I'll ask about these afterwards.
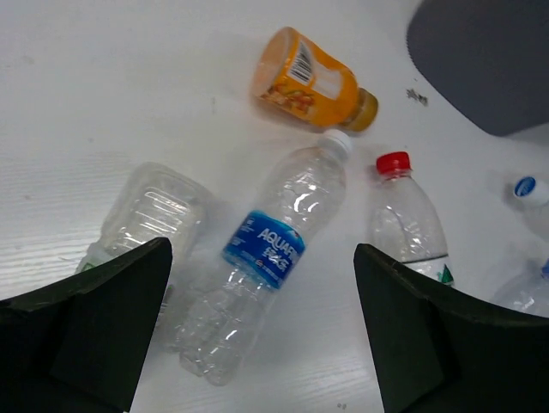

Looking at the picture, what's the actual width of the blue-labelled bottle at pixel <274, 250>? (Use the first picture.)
51 millimetres
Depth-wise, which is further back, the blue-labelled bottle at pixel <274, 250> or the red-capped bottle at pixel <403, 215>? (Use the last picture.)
the red-capped bottle
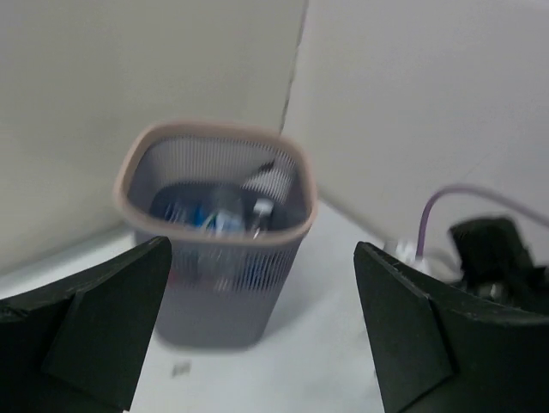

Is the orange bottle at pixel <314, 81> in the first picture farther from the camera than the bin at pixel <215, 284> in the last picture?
no
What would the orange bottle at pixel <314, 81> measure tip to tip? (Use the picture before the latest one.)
121 millimetres
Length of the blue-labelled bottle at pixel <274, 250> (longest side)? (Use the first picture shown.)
236 millimetres
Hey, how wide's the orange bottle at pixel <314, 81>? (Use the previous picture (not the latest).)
58 millimetres
